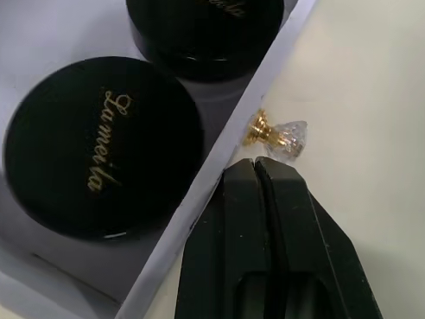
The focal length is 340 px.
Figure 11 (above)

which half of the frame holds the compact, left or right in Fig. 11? Left
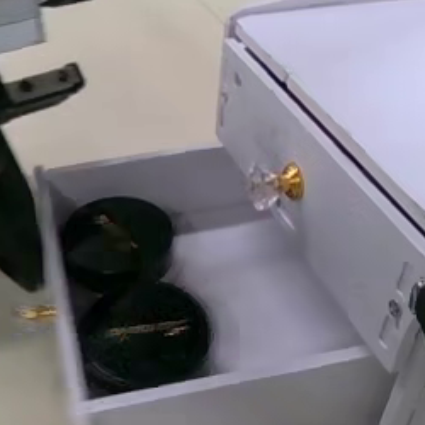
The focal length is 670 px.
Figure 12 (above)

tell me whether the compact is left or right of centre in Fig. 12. Left
